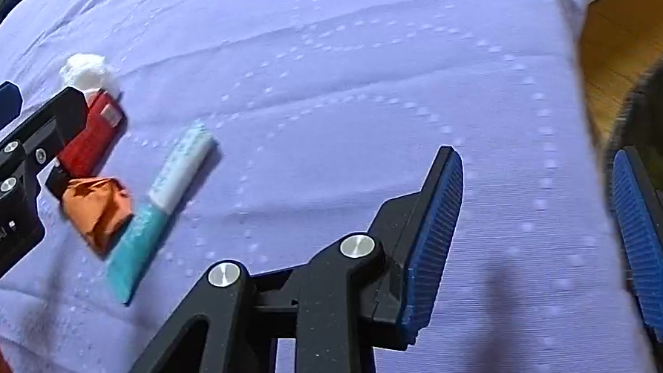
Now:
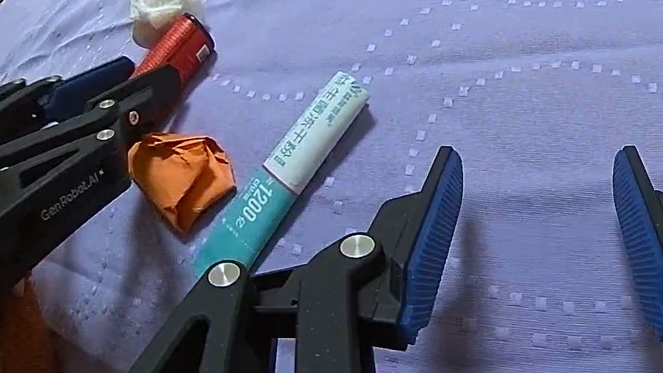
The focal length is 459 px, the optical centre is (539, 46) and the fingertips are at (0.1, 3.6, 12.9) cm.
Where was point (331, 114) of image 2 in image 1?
[187, 151]
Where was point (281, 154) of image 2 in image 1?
[157, 185]
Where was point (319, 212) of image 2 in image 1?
[184, 228]
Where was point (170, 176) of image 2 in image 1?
[88, 209]
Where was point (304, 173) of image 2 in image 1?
[172, 198]
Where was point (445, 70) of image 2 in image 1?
[272, 111]
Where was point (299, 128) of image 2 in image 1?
[168, 164]
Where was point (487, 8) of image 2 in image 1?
[308, 56]
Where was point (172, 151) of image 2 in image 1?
[89, 190]
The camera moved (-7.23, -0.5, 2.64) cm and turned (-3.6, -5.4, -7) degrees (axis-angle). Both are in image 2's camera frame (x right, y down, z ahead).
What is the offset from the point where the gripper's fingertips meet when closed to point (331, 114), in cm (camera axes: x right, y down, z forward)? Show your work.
In image 1: (187, 151)
Lens distortion: too large to triangulate
Depth ≈ 14.4 cm
Right of the camera ≈ -7.1 cm
Down from the camera ≈ 2.3 cm
Offset = (right, down, depth) - fingertips = (-7.1, 2.3, 14.4) - (0.1, 3.6, 12.9) = (-7.2, -1.3, 1.5) cm
Between the fingers? no
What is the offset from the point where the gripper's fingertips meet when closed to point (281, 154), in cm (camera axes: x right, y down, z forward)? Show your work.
In image 1: (157, 185)
Lens distortion: too large to triangulate
Depth ≈ 13.4 cm
Right of the camera ≈ -8.7 cm
Down from the camera ≈ 3.7 cm
Offset = (right, down, depth) - fingertips = (-8.7, 3.7, 13.4) - (0.1, 3.6, 12.9) = (-8.8, 0.1, 0.5) cm
Between the fingers? no
